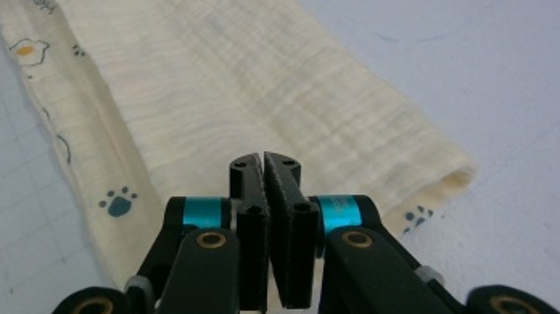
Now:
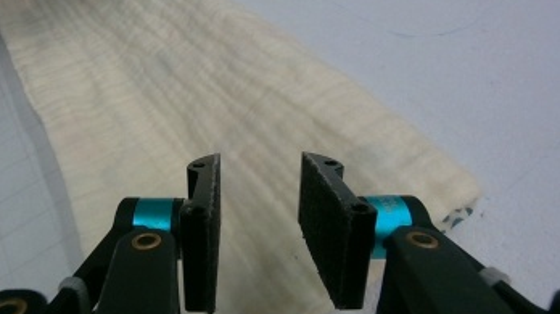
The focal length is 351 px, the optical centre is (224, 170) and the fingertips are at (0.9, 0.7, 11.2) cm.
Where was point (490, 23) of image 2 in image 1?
[469, 32]
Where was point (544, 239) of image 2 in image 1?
[494, 241]
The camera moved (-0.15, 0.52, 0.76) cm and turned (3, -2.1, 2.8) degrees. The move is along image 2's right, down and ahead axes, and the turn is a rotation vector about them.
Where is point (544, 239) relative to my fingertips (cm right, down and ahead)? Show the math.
In image 1: (494, 241)
Lens distortion: small
With the camera's turn undone = (494, 241) rotated by (-3, 2.1, -2.8) degrees = (522, 249)
Parallax in x = 522 − 544 = -22 px
Pixels from centre = 522 − 224 = 298 px
Depth = (focal length × move right − pixels from centre × move ahead) ÷ parallax = (351 × (-0.15) − 298 × 0.76) ÷ (-22) = (-52.65 − 226.48) ÷ (-22) = -279.13 ÷ (-22) = 12.7 cm
Right of the camera = (x − centre x) × depth ÷ focal length = (544 − 224) × 12.7 ÷ 351 = 11.6 cm
Down from the camera = (y − centre y) × depth ÷ focal length = (239 − 170) × 12.7 ÷ 351 = 2.5 cm
From the fingertips = (right, down, depth) − fingertips = (11.6, 2.5, 12.7) − (0.9, 0.7, 11.2) = (10.7, 1.8, 1.5) cm
Between the fingers? no
